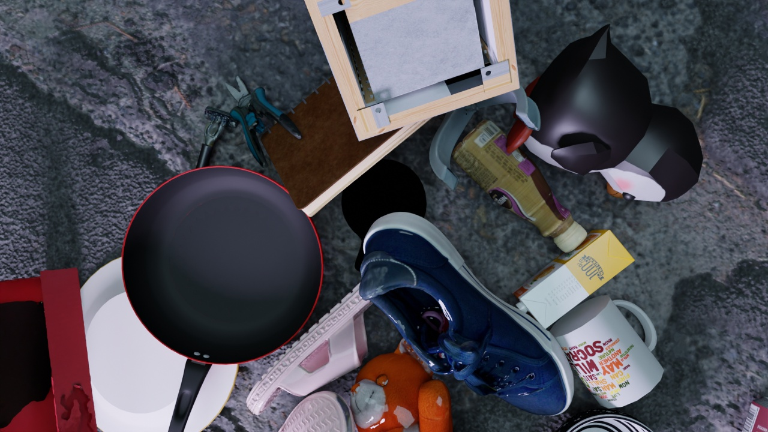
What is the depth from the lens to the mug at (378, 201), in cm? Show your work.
Edges: (342, 214), (422, 183)
Actual size across the line of sight: about 9.2 cm
Size in the image = sqrt((422 - 342)^2 + (214 - 183)^2) = 86 px
Focal length: about 550 px
Depth = focal length * actual size / size in the image = 550 * 9.2 / 86 = 58.8 cm
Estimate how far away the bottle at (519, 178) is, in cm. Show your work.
Edges: (467, 133), (578, 245)
Actual size across the line of sight: about 17.1 cm
Size in the image = sqrt((578 - 467)^2 + (245 - 133)^2) = 158 px
Depth = focal length * actual size / size in the image = 550 * 17.1 / 158 = 59.5 cm
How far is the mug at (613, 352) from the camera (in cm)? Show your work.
Edges: (583, 302), (645, 395)
Actual size across the line of sight: about 11.9 cm
Size in the image = sqrt((645 - 583)^2 + (395 - 302)^2) = 112 px
Depth = focal length * actual size / size in the image = 550 * 11.9 / 112 = 58.4 cm
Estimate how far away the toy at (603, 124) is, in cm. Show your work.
Edges: (558, 54), (680, 196)
Actual size across the line of sight: about 18.8 cm
Size in the image = sqrt((680 - 558)^2 + (196 - 54)^2) = 187 px
Depth = focal length * actual size / size in the image = 550 * 18.8 / 187 = 55.3 cm
